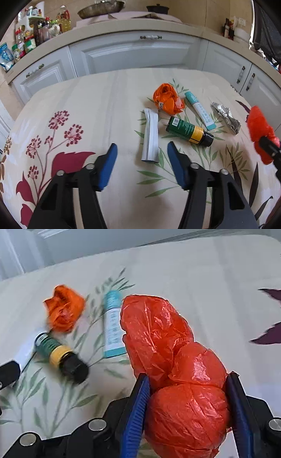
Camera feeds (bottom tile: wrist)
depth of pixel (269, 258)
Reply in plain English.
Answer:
Pixel (269, 258) appears at a camera distance of 10.6 in.
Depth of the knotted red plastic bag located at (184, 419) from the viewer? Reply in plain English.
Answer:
The distance between the camera and the knotted red plastic bag located at (184, 419) comes out to 3.6 in.
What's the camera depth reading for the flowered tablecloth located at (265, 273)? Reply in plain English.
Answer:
The flowered tablecloth located at (265, 273) sits 9.7 in from the camera.
